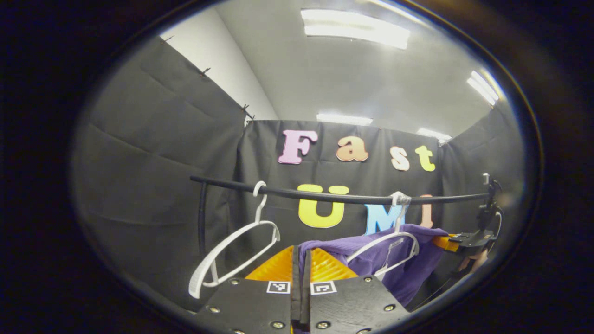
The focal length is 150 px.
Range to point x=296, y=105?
242.3 cm
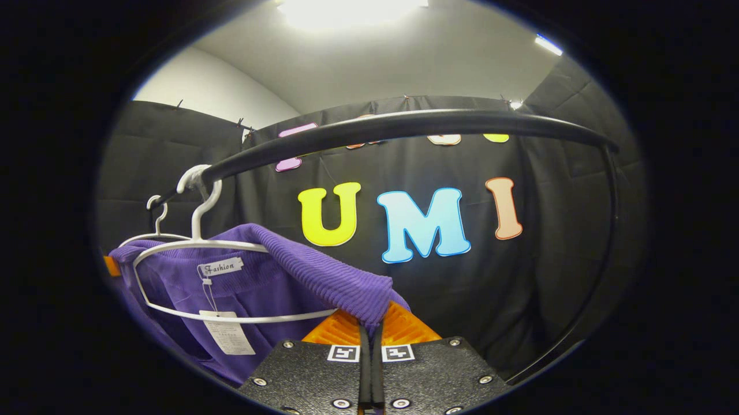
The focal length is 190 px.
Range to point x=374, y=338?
8.0 cm
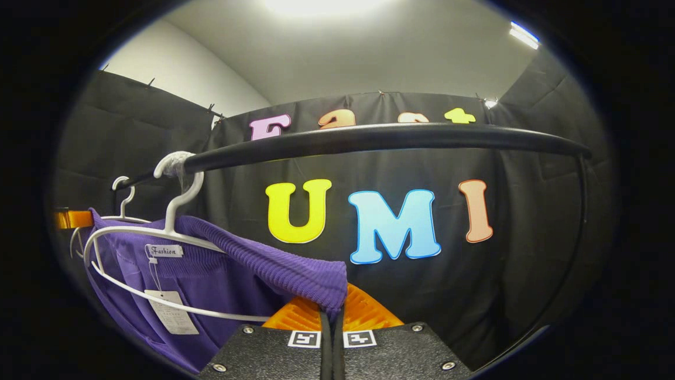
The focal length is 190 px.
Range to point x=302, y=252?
69.6 cm
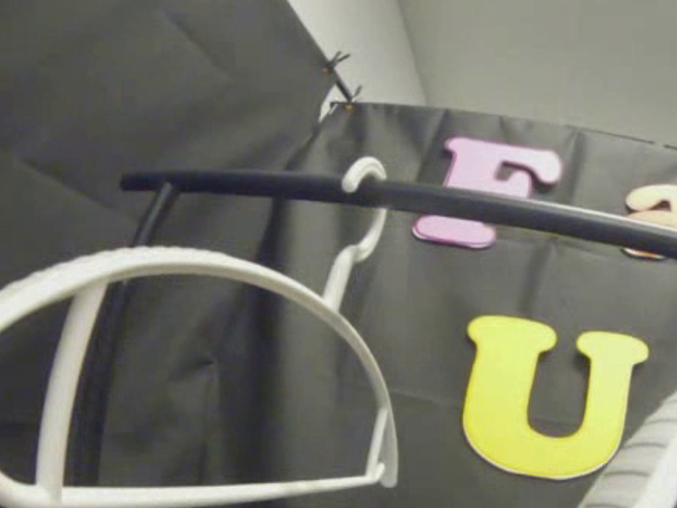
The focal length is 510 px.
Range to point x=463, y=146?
117.9 cm
